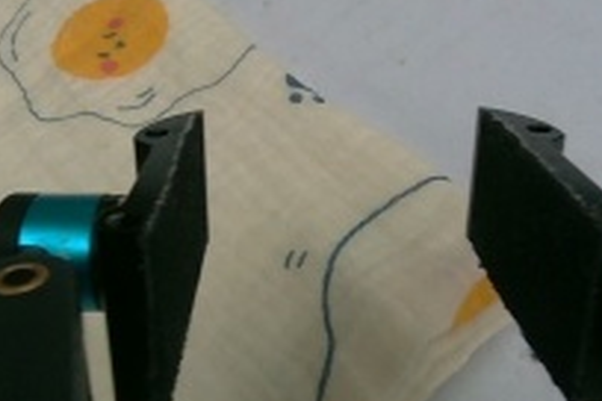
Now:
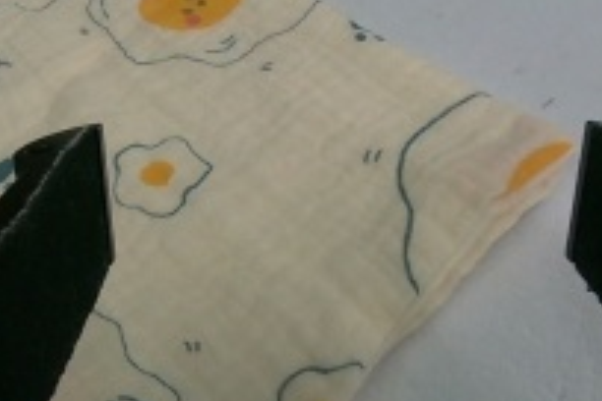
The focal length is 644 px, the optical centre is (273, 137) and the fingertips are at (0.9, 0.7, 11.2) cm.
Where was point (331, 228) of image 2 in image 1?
[235, 358]
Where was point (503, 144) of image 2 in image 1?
[454, 255]
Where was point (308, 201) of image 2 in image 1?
[213, 318]
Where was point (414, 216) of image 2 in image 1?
[334, 352]
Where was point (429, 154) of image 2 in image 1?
[363, 262]
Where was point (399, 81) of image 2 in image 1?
[339, 157]
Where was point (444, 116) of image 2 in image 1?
[388, 208]
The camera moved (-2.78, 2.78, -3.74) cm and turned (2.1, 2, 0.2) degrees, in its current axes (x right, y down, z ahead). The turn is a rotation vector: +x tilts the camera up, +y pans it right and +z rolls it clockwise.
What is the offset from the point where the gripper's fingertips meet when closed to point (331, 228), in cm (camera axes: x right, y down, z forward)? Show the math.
In image 1: (235, 358)
Lens distortion: small
With the camera's turn undone = (235, 358) rotated by (-2.1, -2, -0.2) degrees = (213, 386)
Parallax in y = 386 − 228 = 158 px
Pixels from centre = 386 − 137 = 249 px
Depth = (focal length × move down − pixels from centre × move ahead) / parallax = (644 × 2.78 − 249 × (-3.74)) / 158 = (1790.32 − (-931.26)) / 158 = 2721.58 / 158 = 17.2 cm
Right of the camera = (x − centre x) × depth / focal length = (331 − 273) × 17.2 / 644 = 1.5 cm
Down from the camera = (y − centre y) × depth / focal length = (228 − 137) × 17.2 / 644 = 2.4 cm
From the fingertips = (right, down, depth) − fingertips = (1.5, 2.4, 17.2) − (0.9, 0.7, 11.2) = (0.6, 1.7, 6.0) cm
Is that point where the fingertips would close? no
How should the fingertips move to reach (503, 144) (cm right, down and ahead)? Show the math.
In image 1: (454, 255)
Lens distortion: small
With the camera's turn undone = (454, 255) rotated by (-2.1, -2, -0.2) degrees = (432, 278)
Parallax in y = 278 − 144 = 134 px
Pixels from centre = 278 − 137 = 141 px
Depth = (focal length × move down − pixels from centre × move ahead) / parallax = (644 × 2.78 − 141 × (-3.74)) / 134 = (1790.32 − (-527.34)) / 134 = 2317.66 / 134 = 17.3 cm
Right of the camera = (x − centre x) × depth / focal length = (503 − 273) × 17.3 / 644 = 6.2 cm
Down from the camera = (y − centre y) × depth / focal length = (144 − 137) × 17.3 / 644 = 0.2 cm
From the fingertips = (right, down, depth) − fingertips = (6.2, 0.2, 17.3) − (0.9, 0.7, 11.2) = (5.3, -0.5, 6.1) cm
Is that point where the fingertips would close? no
